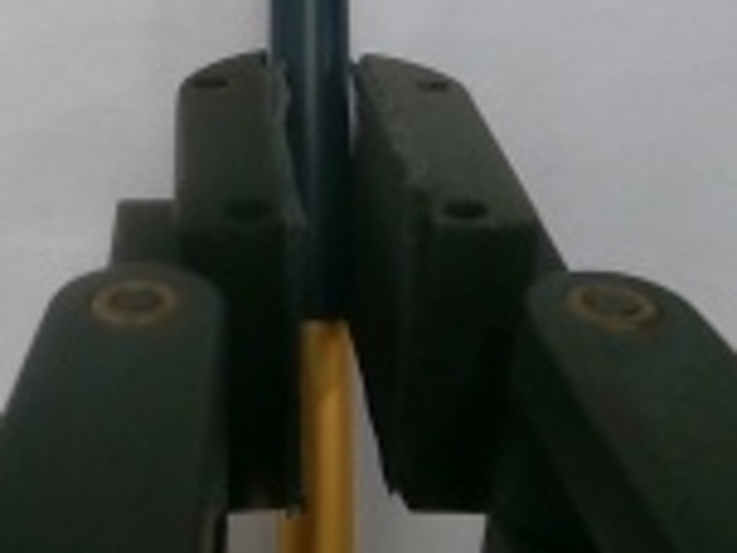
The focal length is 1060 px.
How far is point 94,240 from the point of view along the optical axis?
11.4cm

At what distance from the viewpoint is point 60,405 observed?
0.068 metres

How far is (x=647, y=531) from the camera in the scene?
64 millimetres

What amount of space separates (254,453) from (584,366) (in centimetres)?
2.9

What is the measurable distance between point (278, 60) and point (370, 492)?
0.047m

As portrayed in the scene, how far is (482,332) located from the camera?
8.7 centimetres

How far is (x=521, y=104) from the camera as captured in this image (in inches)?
4.89

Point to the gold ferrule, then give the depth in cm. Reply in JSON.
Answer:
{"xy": [327, 487], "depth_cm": 10.0}

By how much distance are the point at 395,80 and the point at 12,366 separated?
0.168 feet

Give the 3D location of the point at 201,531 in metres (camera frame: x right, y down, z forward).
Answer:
(-0.010, 0.015, 0.061)

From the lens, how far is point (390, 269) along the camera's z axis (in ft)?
0.301

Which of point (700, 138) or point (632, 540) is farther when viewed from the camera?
point (700, 138)

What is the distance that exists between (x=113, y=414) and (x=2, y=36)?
0.063 metres

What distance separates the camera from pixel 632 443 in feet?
0.225

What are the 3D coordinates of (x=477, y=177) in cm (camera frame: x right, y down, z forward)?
(0.9, -0.9, 9.2)

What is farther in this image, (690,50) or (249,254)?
(690,50)

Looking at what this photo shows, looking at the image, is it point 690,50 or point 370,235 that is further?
point 690,50

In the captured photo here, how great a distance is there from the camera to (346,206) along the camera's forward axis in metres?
0.108
